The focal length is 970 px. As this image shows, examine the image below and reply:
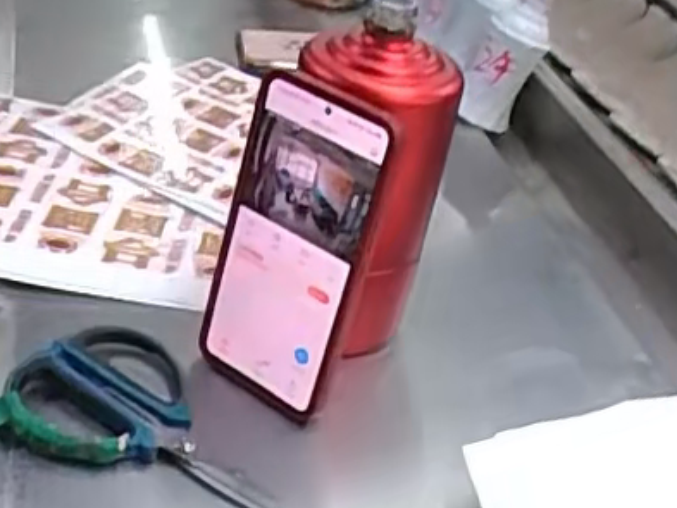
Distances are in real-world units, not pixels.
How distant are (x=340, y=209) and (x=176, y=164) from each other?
27.4 centimetres

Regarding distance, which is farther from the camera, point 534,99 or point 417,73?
point 534,99

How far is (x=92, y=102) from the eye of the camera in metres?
0.759

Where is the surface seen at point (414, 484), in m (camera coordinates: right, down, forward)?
(0.040, 0.123, 0.516)

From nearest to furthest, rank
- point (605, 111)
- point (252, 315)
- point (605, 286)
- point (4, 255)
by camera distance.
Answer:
point (252, 315) < point (4, 255) < point (605, 286) < point (605, 111)

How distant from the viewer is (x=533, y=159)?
2.873 ft

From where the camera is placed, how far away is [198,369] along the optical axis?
1.762 ft

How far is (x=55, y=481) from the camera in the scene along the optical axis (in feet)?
1.495

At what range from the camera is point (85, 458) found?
0.466 meters

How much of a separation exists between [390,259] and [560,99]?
40.5 centimetres

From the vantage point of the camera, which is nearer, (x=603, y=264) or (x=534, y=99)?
(x=603, y=264)

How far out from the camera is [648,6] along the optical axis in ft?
3.500

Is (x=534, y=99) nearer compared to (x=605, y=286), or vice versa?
(x=605, y=286)

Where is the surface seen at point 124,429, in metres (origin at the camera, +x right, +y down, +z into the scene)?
(-0.105, 0.087, 0.483)

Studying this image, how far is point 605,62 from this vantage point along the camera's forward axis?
90.4 cm

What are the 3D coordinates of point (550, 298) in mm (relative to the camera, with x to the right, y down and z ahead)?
(151, 32, 688)

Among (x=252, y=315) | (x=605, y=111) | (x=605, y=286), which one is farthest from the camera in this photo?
(x=605, y=111)

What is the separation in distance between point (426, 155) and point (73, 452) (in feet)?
0.742

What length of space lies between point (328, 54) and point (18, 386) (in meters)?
0.230

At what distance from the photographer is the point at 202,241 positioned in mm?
632

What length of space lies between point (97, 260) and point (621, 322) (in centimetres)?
34.3

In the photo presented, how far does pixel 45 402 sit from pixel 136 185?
21.5cm

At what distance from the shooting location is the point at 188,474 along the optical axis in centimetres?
46.9
